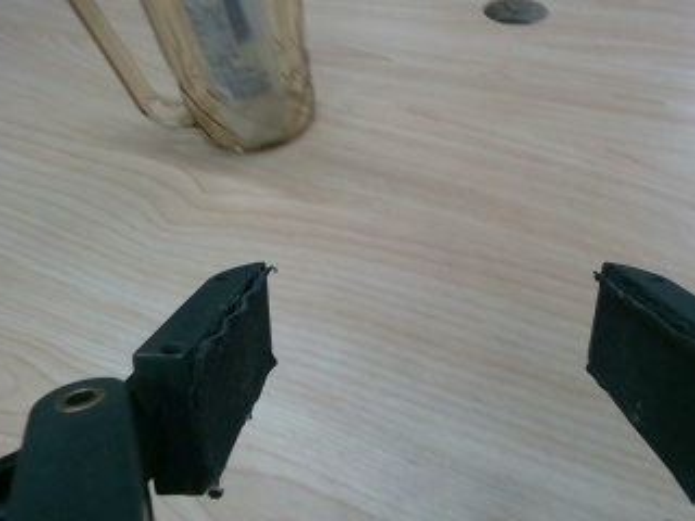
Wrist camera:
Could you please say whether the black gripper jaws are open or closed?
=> The gripper jaws are open, with a gap between them.
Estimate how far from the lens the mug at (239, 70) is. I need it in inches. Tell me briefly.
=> Somewhere near 9.5 in.
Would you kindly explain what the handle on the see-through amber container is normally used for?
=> It is normally used for holding and lifting the container.
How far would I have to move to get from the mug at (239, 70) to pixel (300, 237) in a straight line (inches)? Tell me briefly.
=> Estimated: 3.6 in.
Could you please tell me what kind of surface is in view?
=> A light wood-grain surface
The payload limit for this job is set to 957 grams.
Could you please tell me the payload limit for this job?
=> 957 grams
